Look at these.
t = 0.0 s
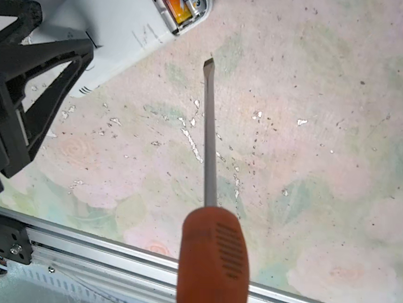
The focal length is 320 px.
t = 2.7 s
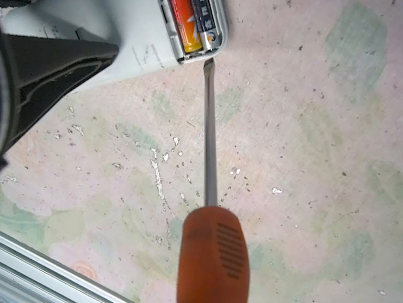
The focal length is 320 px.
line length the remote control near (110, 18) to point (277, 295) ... 9.2 inches
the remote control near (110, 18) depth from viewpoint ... 7.0 inches
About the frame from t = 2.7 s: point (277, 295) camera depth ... 10.5 inches
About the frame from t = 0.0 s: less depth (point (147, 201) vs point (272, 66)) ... point (272, 66)
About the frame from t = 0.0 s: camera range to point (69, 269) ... 16.3 inches
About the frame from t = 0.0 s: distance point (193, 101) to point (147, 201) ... 4.7 inches
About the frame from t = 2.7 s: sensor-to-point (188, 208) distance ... 9.7 inches
